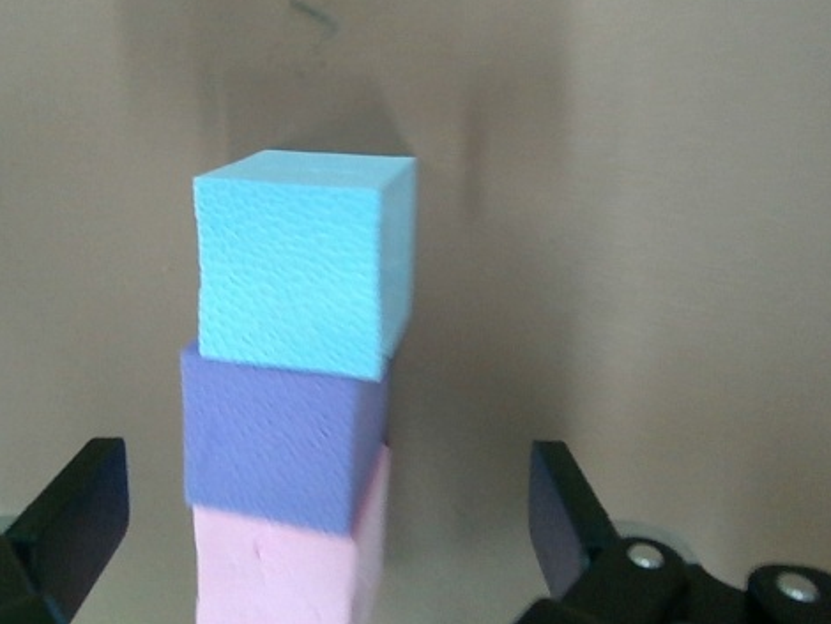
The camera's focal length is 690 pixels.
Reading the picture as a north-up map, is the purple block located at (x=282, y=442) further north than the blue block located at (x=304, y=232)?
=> no
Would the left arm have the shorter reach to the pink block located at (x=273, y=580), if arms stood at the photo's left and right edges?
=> yes
